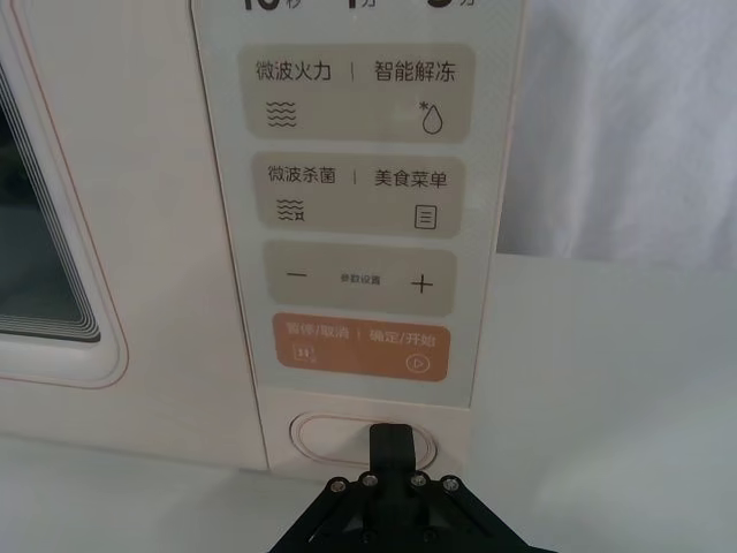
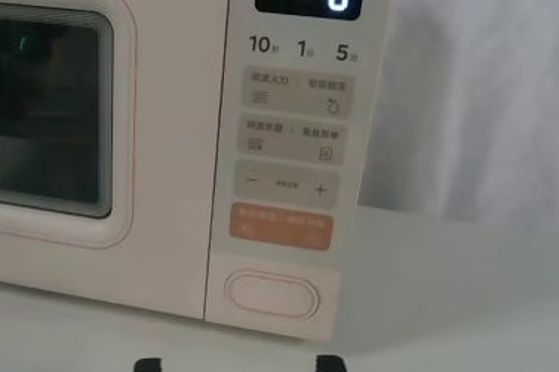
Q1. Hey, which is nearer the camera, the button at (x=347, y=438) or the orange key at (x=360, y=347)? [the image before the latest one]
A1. orange key

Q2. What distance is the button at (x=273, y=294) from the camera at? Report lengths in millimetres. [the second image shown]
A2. 354

